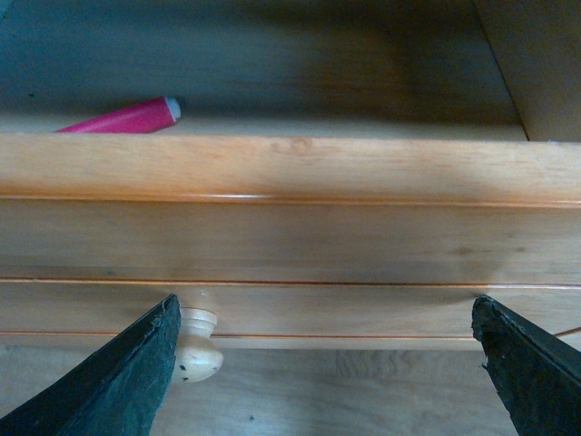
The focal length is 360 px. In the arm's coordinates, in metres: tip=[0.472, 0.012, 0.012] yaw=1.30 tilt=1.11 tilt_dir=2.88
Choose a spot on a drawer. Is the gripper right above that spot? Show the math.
Drawer: at (291, 227)
Where the gripper would land: (319, 303)
Gap right in the image ≈ -0.007 m
Gap up in the image ≈ 0.000 m
Image right, in the arm's axes = (cos(yaw), sin(yaw)) = (cos(1.30), sin(1.30)) = (0.267, 0.964)
Image up, in the arm's axes = (-sin(yaw), cos(yaw)) = (-0.964, 0.267)
Move = gap right · image right + gap up · image up = -0.007 · (0.267, 0.964) + 0.000 · (-0.964, 0.267) = (-0.002, -0.007) m
Target = tip + move = (0.472, 0.012) + (-0.002, -0.007) = (0.470, 0.005) m
Length of the move = √((-0.002)² + (-0.007)²) = 0.007 m
Lined up (within 0.02 m)? 0.007 < 0.02, so yes
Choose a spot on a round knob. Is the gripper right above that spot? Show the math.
Round knob: at (195, 346)
Where the gripper would land: (319, 303)
Gap right in the image ≈ -0.035 m
Gap up in the image ≈ -0.010 m
Image right, in the arm's axes = (cos(yaw), sin(yaw)) = (cos(1.30), sin(1.30)) = (0.267, 0.964)
Image up, in the arm's axes = (-sin(yaw), cos(yaw)) = (-0.964, 0.267)
Move = gap right · image right + gap up · image up = -0.035 · (0.267, 0.964) + (-0.010) · (-0.964, 0.267) = (0.000, -0.036) m
Target = tip + move = (0.472, 0.012) + (0.000, -0.036) = (0.472, -0.024) m
Length of the move = √(0.000² + (-0.036)²) = 0.036 m
Lined up (within 0.02 m)? 0.036 ≥ 0.02, so no
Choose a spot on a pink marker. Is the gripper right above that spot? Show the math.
Pink marker: at (123, 117)
Where the gripper would land: (319, 303)
Gap right in the image ≈ -0.100 m
Gap up in the image ≈ 0.118 m
Image right, in the arm's axes = (cos(yaw), sin(yaw)) = (cos(1.30), sin(1.30)) = (0.267, 0.964)
Image up, in the arm's axes = (-sin(yaw), cos(yaw)) = (-0.964, 0.267)
Move = gap right · image right + gap up · image up = -0.100 · (0.267, 0.964) + 0.118 · (-0.964, 0.267) = (-0.140, -0.065) m
Target = tip + move = (0.472, 0.012) + (-0.140, -0.065) = (0.332, -0.053) m
Length of the move = √((-0.140)² + (-0.065)²) = 0.154 m
Lined up (within 0.02 m)? 0.154 ≥ 0.02, so no
